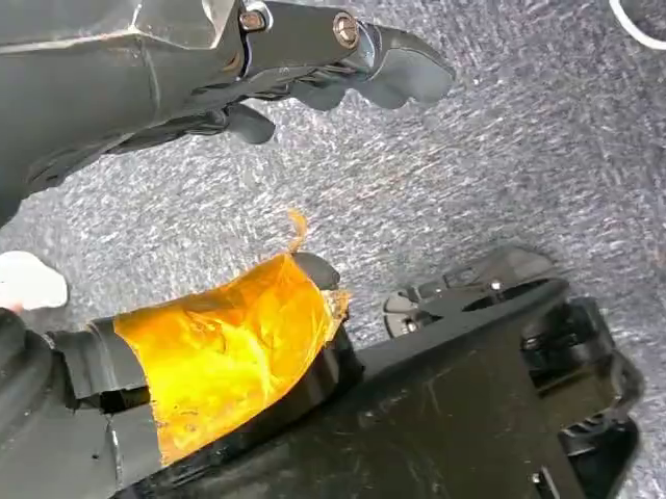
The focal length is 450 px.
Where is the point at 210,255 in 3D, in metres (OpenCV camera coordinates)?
(-0.215, 0.010, 0.776)

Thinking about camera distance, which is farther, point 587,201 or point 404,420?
point 587,201

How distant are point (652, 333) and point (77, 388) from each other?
0.579 m

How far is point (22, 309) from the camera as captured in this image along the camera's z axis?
995 mm

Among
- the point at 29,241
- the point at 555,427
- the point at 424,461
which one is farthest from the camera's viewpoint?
the point at 29,241

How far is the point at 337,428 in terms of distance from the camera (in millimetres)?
112

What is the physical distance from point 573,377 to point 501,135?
0.429 m

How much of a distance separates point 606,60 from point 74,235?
0.986m

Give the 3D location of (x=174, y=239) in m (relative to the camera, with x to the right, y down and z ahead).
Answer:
(-0.293, -0.018, 0.813)

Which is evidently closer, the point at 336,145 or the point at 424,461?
the point at 424,461

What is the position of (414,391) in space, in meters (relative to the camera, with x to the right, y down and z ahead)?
(0.023, 0.041, 0.127)

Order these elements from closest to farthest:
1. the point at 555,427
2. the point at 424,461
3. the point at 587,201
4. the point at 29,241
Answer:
the point at 424,461 → the point at 555,427 → the point at 587,201 → the point at 29,241

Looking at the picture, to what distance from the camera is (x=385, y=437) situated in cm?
11.7

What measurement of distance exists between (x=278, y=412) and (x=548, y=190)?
1.661 feet

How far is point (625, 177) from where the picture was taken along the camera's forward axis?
19.41 inches

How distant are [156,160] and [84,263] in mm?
308

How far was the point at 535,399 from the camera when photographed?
0.518ft

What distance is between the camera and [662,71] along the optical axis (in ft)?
1.550

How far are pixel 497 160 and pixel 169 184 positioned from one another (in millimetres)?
564

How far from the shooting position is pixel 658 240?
0.485m

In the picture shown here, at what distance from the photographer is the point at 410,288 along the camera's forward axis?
61.1cm

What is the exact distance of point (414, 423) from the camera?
0.405 ft

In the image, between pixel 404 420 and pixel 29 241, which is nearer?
pixel 404 420
